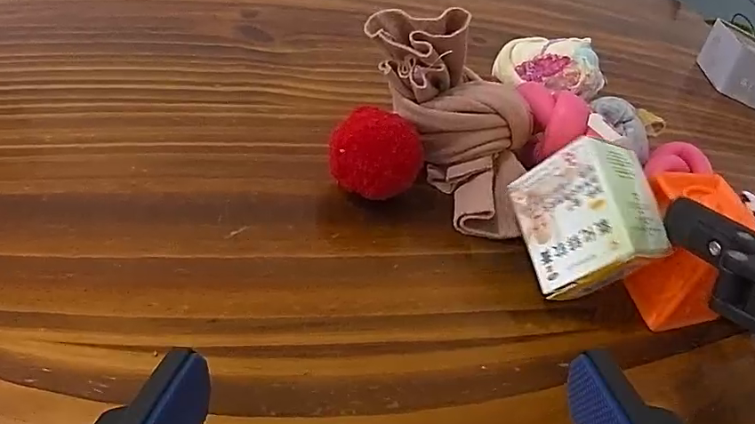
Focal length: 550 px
[request] Suppose I mirror this picture across its horizontal axis. Would the grey box seen at column 742, row 64 then appear on the right or left?
[reply] right
[request] Which side edge of the image, left or right, would the grey box seen at column 742, row 64 reach first if pushed sideways along the shortest route out?
[reply] right
